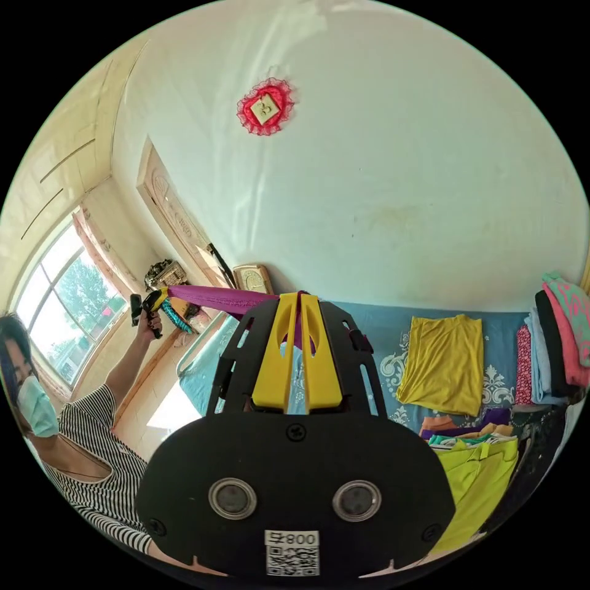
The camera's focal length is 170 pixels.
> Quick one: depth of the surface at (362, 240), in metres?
The depth is 0.662 metres.
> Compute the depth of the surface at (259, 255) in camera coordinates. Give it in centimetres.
Looks like 108.5 centimetres.
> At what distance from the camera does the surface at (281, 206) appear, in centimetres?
It's about 73.4 centimetres away.
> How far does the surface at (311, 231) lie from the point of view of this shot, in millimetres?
The depth is 757 millimetres.
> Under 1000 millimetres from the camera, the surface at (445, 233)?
Yep.
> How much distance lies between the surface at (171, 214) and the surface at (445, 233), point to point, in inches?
It's about 90.7 inches.
